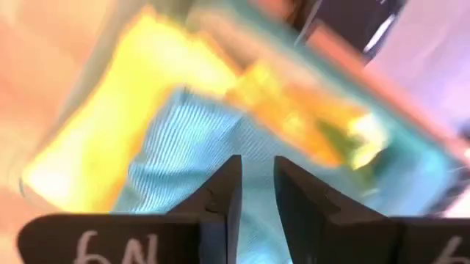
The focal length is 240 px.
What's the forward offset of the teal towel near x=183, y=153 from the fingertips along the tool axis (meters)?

About 0.031 meters, forward only.

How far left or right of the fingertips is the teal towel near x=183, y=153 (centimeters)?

That's 4.0 centimeters to the left.

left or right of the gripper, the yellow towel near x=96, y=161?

For the yellow towel near x=96, y=161, it's left.

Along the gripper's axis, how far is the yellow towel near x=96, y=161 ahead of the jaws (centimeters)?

Around 2.9 centimeters forward.

